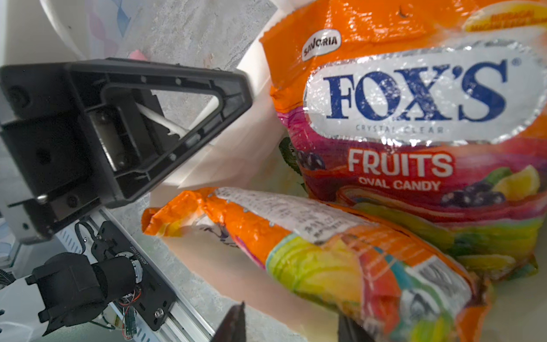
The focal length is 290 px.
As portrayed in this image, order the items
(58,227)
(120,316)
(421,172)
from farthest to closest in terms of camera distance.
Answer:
(120,316), (58,227), (421,172)

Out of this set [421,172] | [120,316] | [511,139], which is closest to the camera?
[511,139]

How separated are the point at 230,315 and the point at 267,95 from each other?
0.10 meters

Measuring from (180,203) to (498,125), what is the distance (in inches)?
5.38

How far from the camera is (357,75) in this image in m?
0.12

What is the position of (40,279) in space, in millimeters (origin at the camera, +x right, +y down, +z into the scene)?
(-295, 128, 401)

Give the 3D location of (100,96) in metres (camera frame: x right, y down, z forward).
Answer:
(-0.079, -0.033, 0.139)

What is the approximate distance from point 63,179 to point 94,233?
0.51 metres

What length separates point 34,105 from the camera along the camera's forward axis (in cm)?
12.4

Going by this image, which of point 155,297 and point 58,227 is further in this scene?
point 155,297

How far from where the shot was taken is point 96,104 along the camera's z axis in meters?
0.14

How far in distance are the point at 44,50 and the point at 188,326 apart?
1.444 ft

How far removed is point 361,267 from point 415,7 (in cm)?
9.3

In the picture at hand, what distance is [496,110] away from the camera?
0.10 metres

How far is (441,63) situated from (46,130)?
16.4cm

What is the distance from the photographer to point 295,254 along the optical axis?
3.81 inches

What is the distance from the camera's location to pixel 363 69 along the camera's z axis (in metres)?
0.12

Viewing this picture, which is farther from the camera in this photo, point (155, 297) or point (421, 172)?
point (155, 297)

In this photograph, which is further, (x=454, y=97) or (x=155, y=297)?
(x=155, y=297)

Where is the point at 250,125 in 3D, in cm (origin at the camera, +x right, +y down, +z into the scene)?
(-1.2, -2.3, 15.8)

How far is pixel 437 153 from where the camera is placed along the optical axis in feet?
0.37

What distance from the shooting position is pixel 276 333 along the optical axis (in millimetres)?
416

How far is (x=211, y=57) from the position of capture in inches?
18.25
